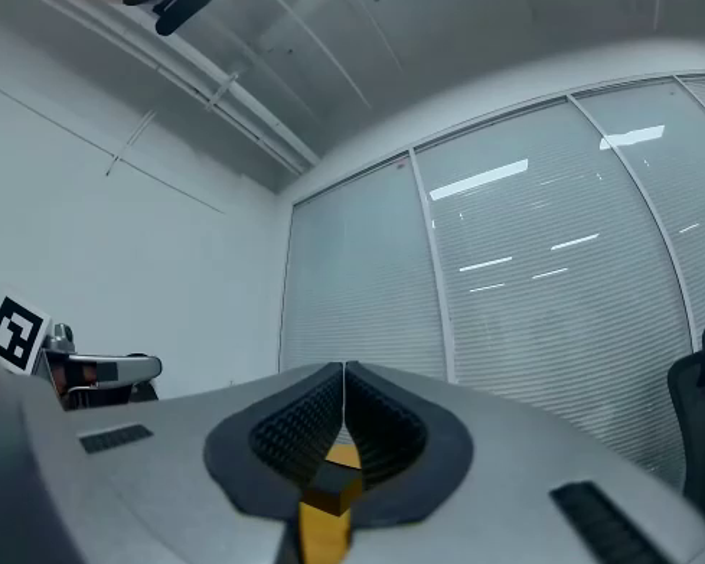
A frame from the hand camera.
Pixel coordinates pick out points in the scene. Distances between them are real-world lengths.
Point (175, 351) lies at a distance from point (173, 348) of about 1.9 cm.
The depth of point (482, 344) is 85.3 cm.
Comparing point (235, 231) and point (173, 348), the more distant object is point (235, 231).
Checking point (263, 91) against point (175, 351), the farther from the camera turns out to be point (263, 91).
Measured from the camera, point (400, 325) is 107.5 cm away.
